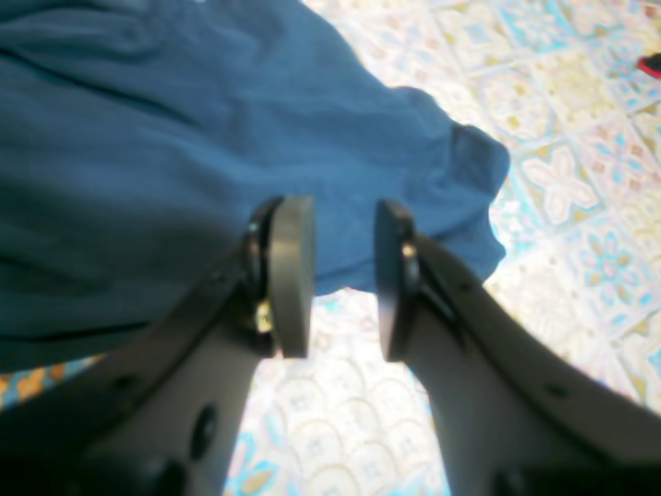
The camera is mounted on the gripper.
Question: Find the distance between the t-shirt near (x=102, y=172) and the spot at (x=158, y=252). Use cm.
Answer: 6 centimeters

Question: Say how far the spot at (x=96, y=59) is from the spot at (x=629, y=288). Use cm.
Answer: 47 centimeters

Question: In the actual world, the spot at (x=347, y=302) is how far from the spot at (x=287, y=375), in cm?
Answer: 6 centimeters

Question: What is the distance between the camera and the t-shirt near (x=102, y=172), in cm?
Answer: 24 centimeters

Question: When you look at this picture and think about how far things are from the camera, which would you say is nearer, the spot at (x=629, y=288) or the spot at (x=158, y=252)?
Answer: The spot at (x=158, y=252)

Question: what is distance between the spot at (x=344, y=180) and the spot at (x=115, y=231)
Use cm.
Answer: 16 centimeters

